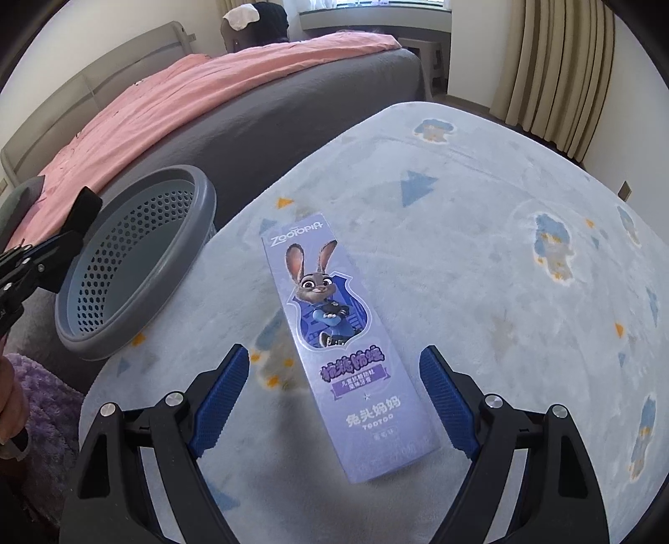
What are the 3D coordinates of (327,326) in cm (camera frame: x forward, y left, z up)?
(12.3, 0.4, -2.2)

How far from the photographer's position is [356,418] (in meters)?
0.100

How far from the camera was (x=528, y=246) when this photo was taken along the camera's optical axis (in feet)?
0.568

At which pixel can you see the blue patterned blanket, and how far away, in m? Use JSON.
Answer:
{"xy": [480, 260], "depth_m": 0.171}

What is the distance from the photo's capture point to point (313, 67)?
0.467m

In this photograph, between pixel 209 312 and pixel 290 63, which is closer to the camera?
pixel 209 312

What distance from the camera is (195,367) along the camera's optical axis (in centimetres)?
14.7

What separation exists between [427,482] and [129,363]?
0.735 ft

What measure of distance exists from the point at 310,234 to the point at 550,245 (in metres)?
0.211

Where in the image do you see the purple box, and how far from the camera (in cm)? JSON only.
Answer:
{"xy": [343, 347], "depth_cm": 11.6}

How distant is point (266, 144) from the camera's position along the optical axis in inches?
17.34

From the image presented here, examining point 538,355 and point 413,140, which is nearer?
point 538,355

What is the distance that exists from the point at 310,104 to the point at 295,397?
1.841 feet

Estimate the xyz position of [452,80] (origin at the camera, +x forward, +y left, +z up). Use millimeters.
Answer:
(1260, -823, 1403)

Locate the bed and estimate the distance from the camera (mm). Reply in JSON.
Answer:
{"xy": [259, 112], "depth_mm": 397}

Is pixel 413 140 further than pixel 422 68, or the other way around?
pixel 422 68

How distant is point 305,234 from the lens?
6.09 inches

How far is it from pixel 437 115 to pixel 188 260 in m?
0.387

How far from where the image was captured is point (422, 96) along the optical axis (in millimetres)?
772

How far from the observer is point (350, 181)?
22.9 cm

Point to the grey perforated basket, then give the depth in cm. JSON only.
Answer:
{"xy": [138, 268], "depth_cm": 34.0}
